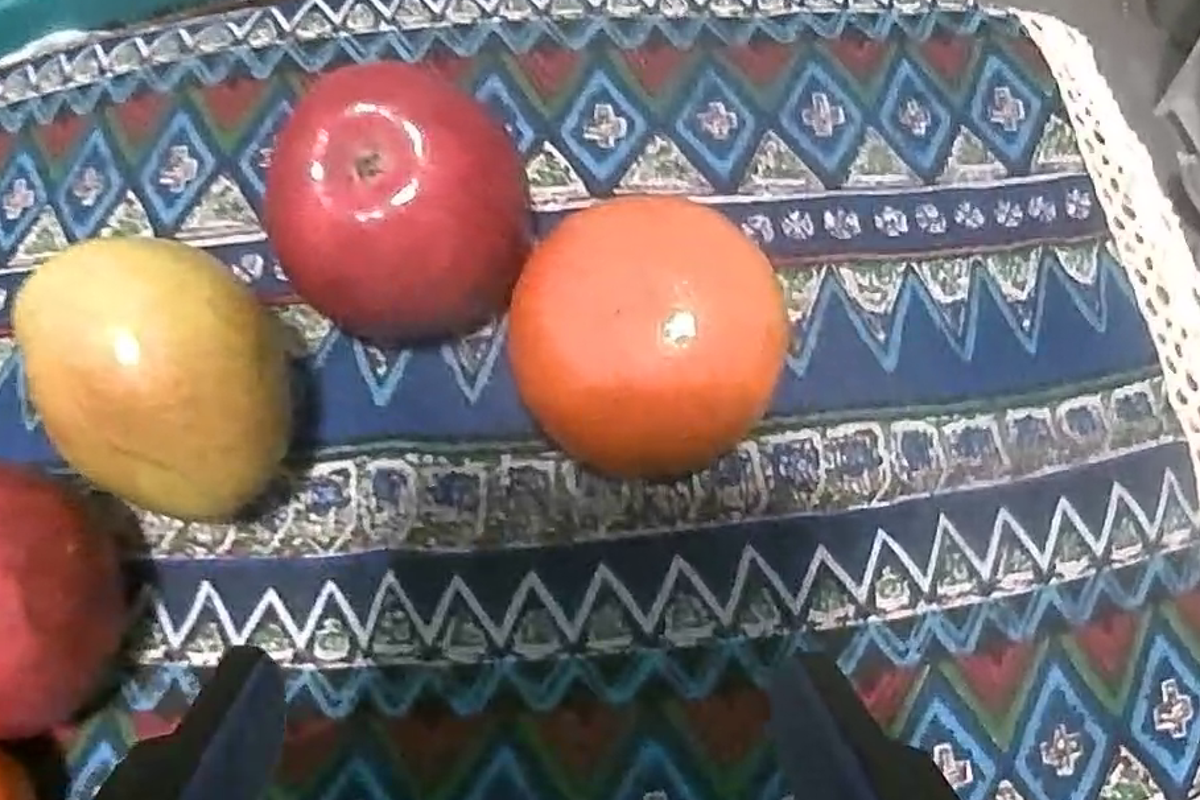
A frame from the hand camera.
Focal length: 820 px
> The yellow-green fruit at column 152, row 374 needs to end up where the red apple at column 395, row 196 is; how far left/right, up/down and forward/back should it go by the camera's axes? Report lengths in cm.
Right: 5.1 cm, up: 4.3 cm, forward: 1.9 cm
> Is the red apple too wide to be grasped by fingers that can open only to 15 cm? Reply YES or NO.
NO
